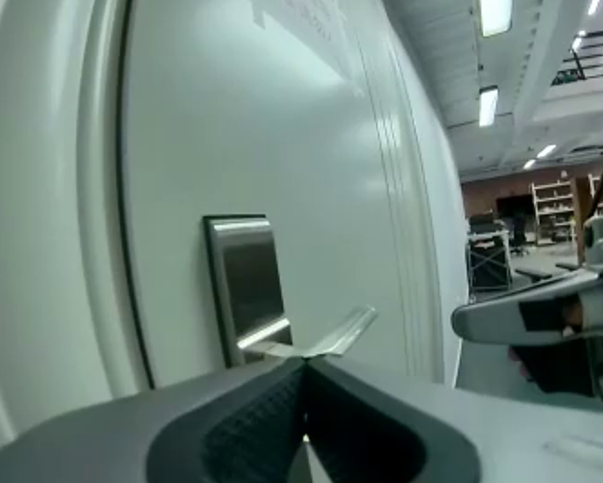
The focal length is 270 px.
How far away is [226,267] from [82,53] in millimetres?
176

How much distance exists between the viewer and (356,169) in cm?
45.5

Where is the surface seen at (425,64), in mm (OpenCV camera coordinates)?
(1103, -1568, 2032)

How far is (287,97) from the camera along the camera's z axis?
30.5cm

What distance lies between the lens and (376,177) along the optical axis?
0.54m

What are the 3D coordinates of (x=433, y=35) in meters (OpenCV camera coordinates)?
(0.990, -1.549, 1.630)

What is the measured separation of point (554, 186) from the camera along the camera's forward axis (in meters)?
4.12

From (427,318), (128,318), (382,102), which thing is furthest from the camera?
(427,318)

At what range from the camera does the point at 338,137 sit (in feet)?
1.34

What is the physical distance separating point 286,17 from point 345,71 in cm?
19.0

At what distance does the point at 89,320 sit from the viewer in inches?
5.01

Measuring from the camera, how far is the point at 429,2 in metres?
1.30

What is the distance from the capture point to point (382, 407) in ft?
0.22

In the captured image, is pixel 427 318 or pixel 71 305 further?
pixel 427 318

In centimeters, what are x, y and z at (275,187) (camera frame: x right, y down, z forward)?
(-2.7, -5.4, 27.2)

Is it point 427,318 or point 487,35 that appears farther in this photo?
point 487,35

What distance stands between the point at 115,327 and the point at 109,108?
13.6 centimetres

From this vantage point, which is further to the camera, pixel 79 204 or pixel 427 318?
pixel 427 318

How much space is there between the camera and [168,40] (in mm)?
176

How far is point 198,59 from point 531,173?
6.17m

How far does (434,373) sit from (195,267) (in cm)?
100.5

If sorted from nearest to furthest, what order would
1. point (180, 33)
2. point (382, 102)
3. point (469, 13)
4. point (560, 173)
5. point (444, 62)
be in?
point (180, 33) < point (382, 102) < point (469, 13) < point (444, 62) < point (560, 173)

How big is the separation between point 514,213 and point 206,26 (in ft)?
19.68
